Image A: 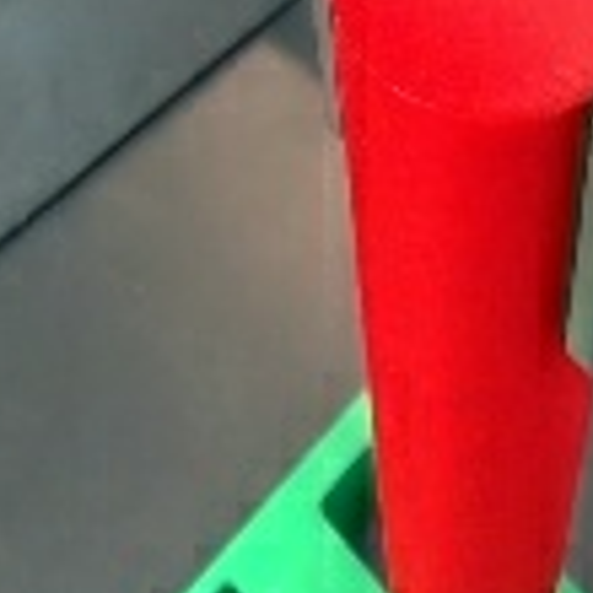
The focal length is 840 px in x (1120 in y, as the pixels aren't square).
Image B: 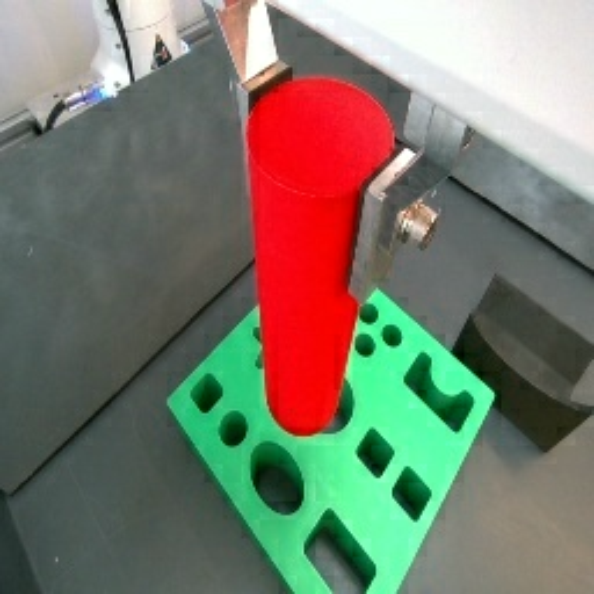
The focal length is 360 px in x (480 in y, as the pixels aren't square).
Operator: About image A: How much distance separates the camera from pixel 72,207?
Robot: 535 mm.
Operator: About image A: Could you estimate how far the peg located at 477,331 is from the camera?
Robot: 136 mm.
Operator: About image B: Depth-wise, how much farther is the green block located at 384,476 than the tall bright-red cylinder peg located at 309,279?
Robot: 180 mm.
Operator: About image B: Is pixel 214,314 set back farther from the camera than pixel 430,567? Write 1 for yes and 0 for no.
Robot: 1
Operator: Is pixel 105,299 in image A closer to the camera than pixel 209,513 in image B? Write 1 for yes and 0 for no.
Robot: 0
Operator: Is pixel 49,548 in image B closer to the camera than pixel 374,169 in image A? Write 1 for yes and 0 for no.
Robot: 0
